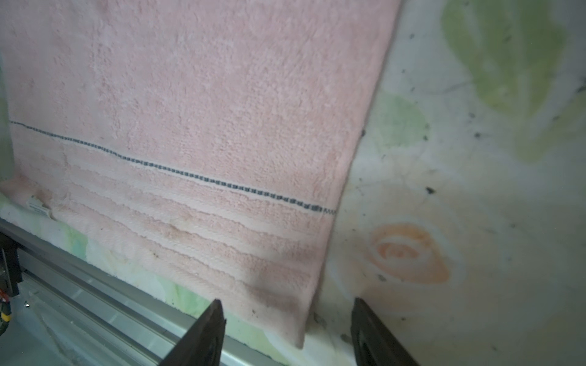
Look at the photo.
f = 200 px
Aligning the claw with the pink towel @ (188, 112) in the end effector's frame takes 5 centimeters left and 7 centimeters up.
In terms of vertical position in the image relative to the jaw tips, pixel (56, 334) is further down.
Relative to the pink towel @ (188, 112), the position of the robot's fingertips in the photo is lower.
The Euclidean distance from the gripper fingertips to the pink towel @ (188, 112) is 11 centimeters.
